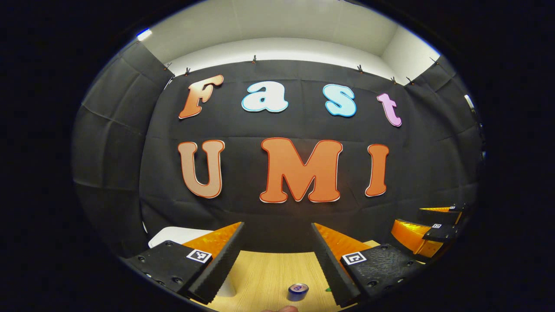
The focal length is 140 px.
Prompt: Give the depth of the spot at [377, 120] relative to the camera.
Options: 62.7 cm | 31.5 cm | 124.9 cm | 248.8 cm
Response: 62.7 cm

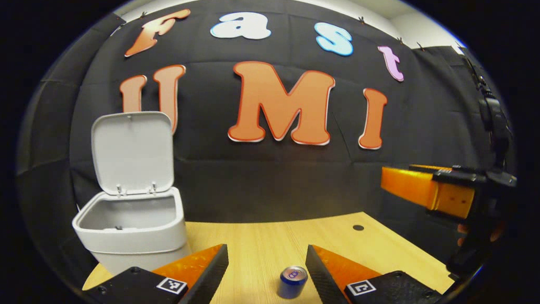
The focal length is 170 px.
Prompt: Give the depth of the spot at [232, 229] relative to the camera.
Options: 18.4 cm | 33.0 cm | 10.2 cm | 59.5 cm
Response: 59.5 cm

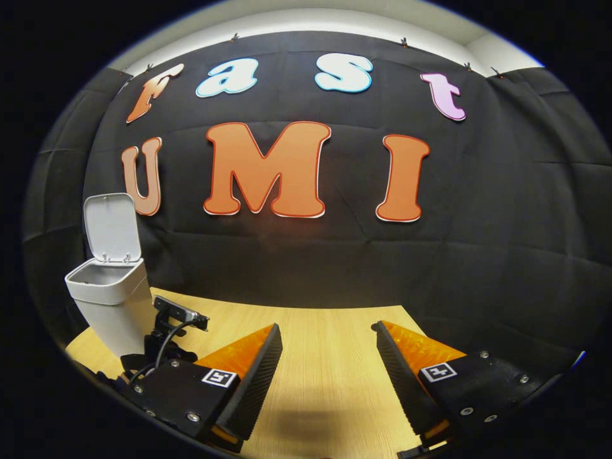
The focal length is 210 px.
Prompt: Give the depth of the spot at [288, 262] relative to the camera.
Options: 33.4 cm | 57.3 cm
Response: 57.3 cm

